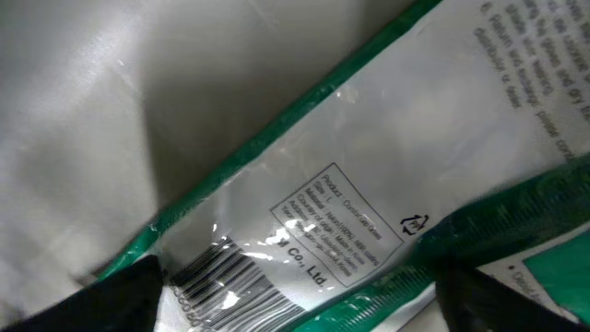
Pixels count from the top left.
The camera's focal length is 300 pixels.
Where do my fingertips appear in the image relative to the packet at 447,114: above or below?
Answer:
The fingertips appear below the packet at 447,114 in the image.
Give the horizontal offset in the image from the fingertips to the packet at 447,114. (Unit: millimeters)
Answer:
For the packet at 447,114: 36 mm right.
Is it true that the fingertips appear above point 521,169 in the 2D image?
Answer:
No.
